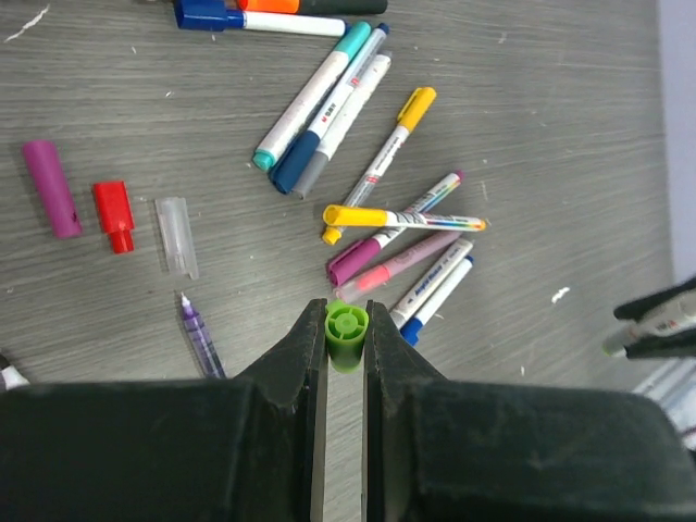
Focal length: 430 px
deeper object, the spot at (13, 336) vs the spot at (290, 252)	The spot at (290, 252).
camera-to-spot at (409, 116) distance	29.8 centimetres.
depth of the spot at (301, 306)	26.5 centimetres.
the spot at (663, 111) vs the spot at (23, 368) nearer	The spot at (23, 368).
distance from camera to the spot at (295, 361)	9.0 centimetres.
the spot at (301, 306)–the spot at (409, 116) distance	15.1 centimetres.
